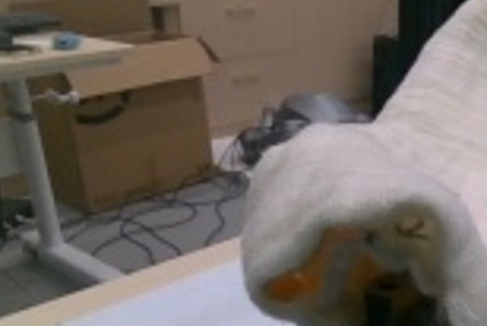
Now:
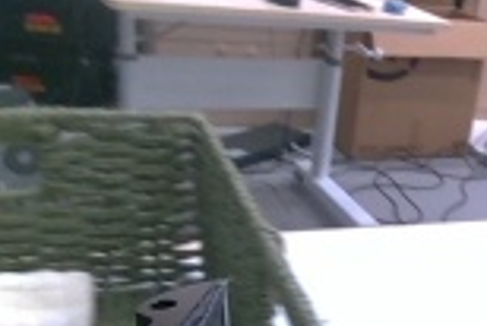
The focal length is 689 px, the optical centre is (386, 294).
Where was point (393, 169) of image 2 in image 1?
[140, 212]
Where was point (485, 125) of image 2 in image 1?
[226, 141]
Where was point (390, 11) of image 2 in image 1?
[61, 47]
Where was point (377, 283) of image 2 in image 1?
out of view
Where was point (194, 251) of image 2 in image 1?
out of view
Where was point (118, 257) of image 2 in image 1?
out of view
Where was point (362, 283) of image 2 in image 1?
out of view
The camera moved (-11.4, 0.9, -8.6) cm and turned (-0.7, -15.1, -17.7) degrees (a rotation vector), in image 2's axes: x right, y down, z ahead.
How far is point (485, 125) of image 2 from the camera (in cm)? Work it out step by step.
Match in image 1: (226, 141)
Lens distortion: small
Without the rotation = (226, 141) rotated by (0.7, 15.1, 17.7) degrees = (462, 122)
Shift in x = 462 - 485 = -23 px
Pixels from centre = 462 - 386 = 76 px
Depth = (focal length * move right - pixels from centre * move ahead) / shift = (689 * (-11.4) - 76 * (-8.6)) / (-23) = (-7854.6 - (-653.6)) / (-23) = -7201 / (-23) = 313.1 cm
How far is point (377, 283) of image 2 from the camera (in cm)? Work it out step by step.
Match in image 1: out of view, so can't triangulate
Estimated depth ~ 50.7 cm
